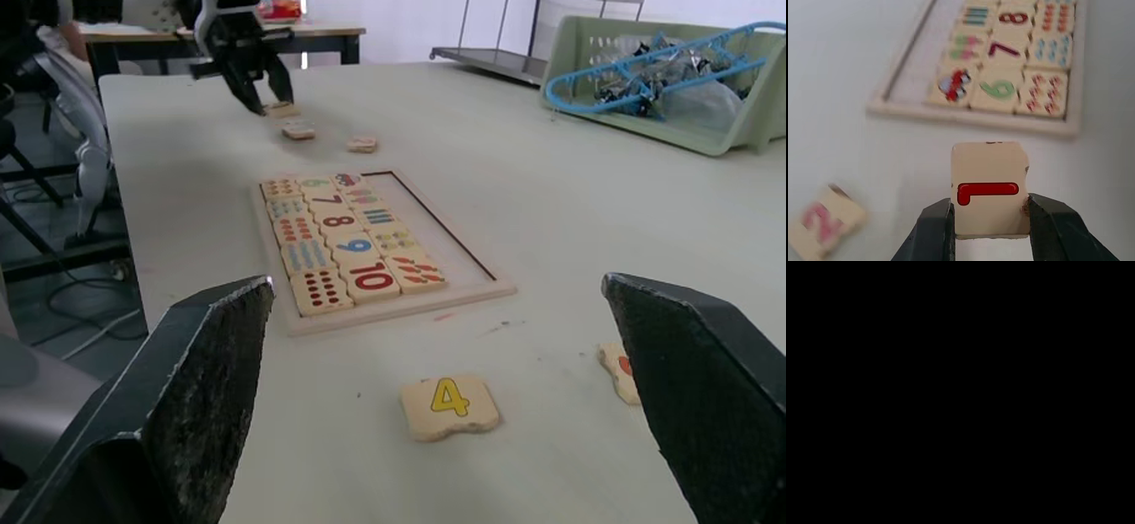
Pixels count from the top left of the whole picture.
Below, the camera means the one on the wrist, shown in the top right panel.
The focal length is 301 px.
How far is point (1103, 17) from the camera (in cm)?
21.7
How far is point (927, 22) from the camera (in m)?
0.231
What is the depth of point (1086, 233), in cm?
7.2
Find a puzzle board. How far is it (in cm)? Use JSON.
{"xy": [977, 118], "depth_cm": 17.3}
